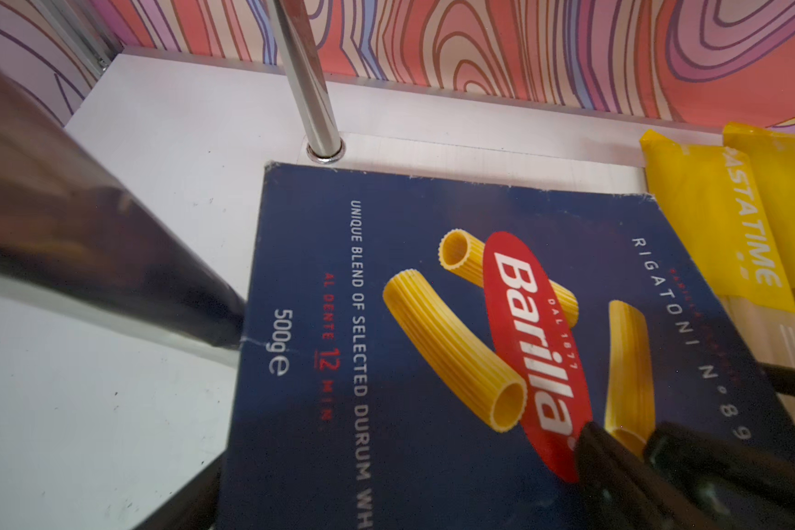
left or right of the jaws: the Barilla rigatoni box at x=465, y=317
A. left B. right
B.
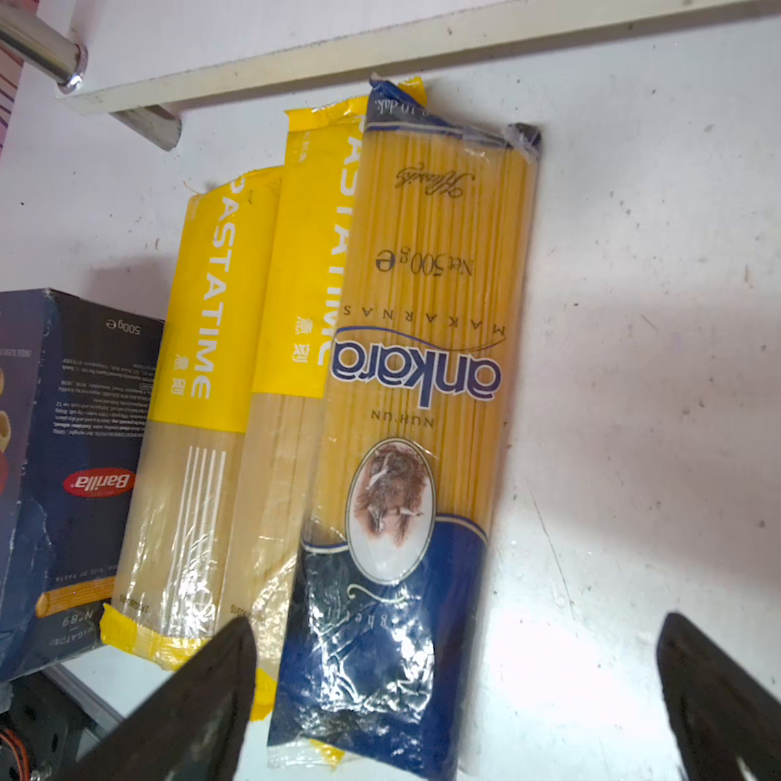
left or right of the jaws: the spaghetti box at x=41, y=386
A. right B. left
B.
